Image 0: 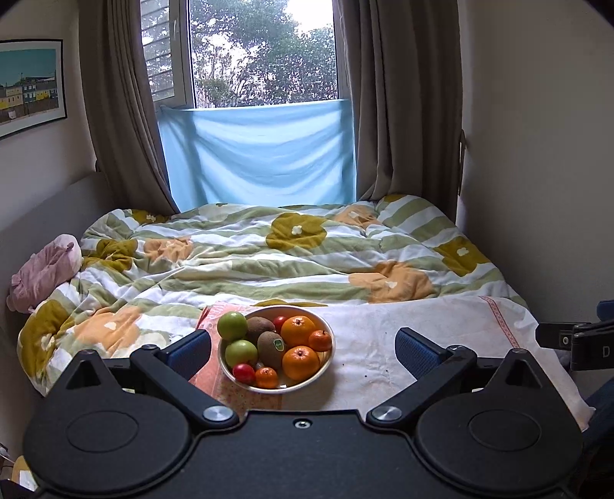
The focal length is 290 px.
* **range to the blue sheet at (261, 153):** 154.0 centimeters
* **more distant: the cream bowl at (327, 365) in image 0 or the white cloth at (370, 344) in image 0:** the white cloth
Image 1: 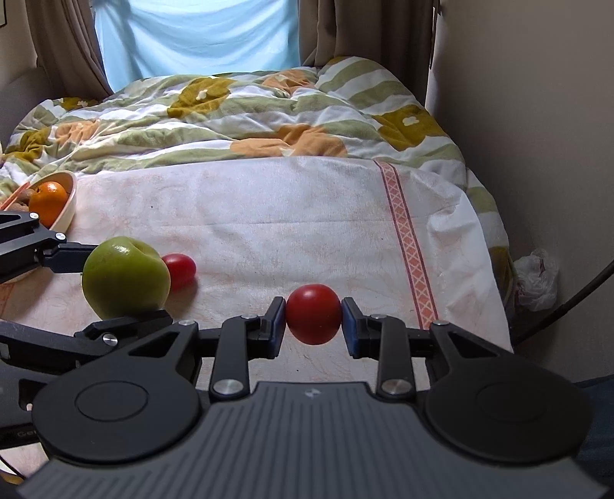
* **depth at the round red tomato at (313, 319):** 11.6 centimeters
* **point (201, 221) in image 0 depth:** 141.1 centimeters
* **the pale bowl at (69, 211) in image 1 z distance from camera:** 25.9 centimeters
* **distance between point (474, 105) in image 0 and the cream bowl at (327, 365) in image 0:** 134.7 centimeters
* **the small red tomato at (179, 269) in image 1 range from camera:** 21.6 centimeters
